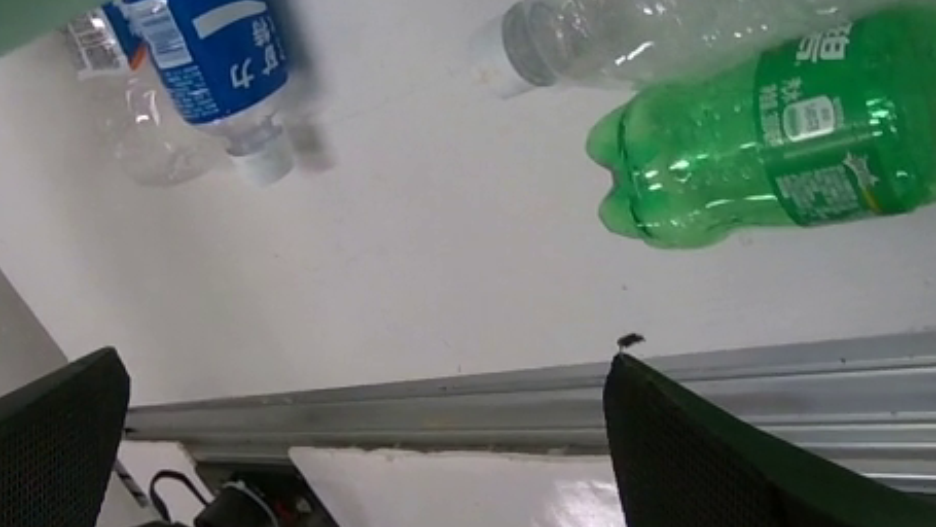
Q: What is the fingertip distance to the aluminium rail at 562,392, in centimeters?
A: 32.0 centimeters
Q: is the gripper right of the green bottle at 809,134
A: Nope
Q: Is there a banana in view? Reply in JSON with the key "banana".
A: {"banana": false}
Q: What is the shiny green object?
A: A plastic bottle
Q: How far does the TCP still need to travel forward to reach the level of the blue label at 214,42, in centimeters?
A: 24.2 centimeters
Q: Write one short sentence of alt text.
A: Plastic bottles lie on a white surface in front of a gripper's two dark fingers.
